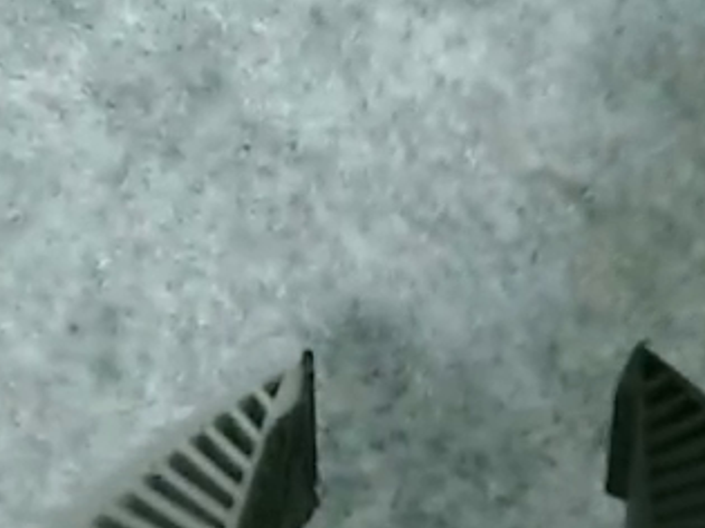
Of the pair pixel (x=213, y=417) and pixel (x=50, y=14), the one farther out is pixel (x=50, y=14).
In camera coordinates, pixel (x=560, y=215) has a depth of 6.0 inches.
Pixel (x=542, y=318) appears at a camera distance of 6.0 inches.
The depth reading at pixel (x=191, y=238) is 5.7 inches.
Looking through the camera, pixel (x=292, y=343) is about 5.8 inches away.
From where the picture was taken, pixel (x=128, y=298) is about 5.7 inches away.
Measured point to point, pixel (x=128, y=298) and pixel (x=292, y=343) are 0.9 inches apart.
